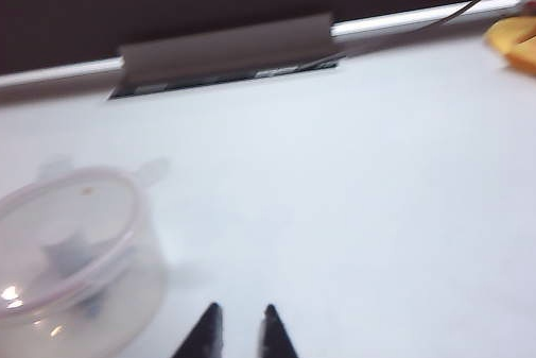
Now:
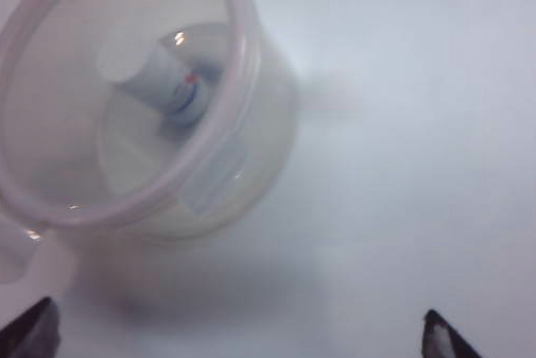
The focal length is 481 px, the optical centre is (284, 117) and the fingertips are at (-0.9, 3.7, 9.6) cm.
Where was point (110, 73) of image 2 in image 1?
[47, 239]
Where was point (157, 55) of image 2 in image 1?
[80, 233]
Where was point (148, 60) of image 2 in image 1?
[74, 233]
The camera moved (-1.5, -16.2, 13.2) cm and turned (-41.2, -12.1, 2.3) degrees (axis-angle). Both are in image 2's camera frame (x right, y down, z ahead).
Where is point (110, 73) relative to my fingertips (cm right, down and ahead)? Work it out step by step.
In image 1: (47, 239)
Lens distortion: small
With the camera's turn undone = (47, 239) rotated by (41.2, 12.1, -2.3) degrees = (151, -116)
Parallax in y = -116 - 73 = -189 px
Pixels from centre = -116 - 117 = -233 px
Depth = (focal length × move down - pixels from centre × move ahead) / parallax = (481 × (-16.2) - (-233) × 13.2) / (-189) = (-7792.2 - (-3075.6)) / (-189) = -4716.6 / (-189) = 25.0 cm
Right of the camera = (x - centre x) × depth / focal length = (110 - 284) × 25.0 / 481 = -9.0 cm
Down from the camera = (y - centre y) × depth / focal length = (73 - 117) × 25.0 / 481 = -2.3 cm
From the fingertips = (right, down, depth) - fingertips = (-9.0, -2.3, 25.0) - (-0.9, 3.7, 9.6) = (-8.1, -6.0, 15.4) cm
If I closed now, would that point be between the fingertips? no
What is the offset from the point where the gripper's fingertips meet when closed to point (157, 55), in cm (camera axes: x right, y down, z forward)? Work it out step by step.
In image 1: (80, 233)
Lens distortion: small
With the camera's turn undone = (80, 233) rotated by (41.2, 12.1, -2.3) degrees = (180, -125)
Parallax in y = -125 - 55 = -180 px
Pixels from centre = -125 - 117 = -242 px
Depth = (focal length × move down - pixels from centre × move ahead) / parallax = (481 × (-16.2) - (-242) × 13.2) / (-180) = (-7792.2 - (-3194.4)) / (-180) = -4597.8 / (-180) = 25.5 cm
Right of the camera = (x - centre x) × depth / focal length = (157 - 284) × 25.5 / 481 = -6.7 cm
Down from the camera = (y - centre y) × depth / focal length = (55 - 117) × 25.5 / 481 = -3.3 cm
From the fingertips = (right, down, depth) - fingertips = (-6.7, -3.3, 25.5) - (-0.9, 3.7, 9.6) = (-5.8, -7.0, 15.9) cm
If I closed now, would that point be between the fingertips? no
